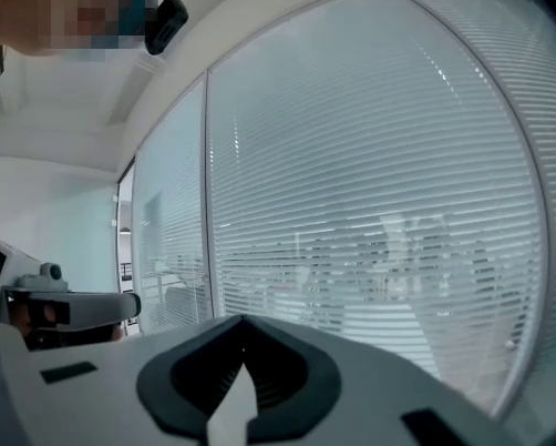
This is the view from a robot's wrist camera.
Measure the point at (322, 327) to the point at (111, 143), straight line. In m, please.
3.296 m or so.
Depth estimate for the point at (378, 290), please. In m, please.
It's 0.390 m away.
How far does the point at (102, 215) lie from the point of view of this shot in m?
Depth: 1.528 m.
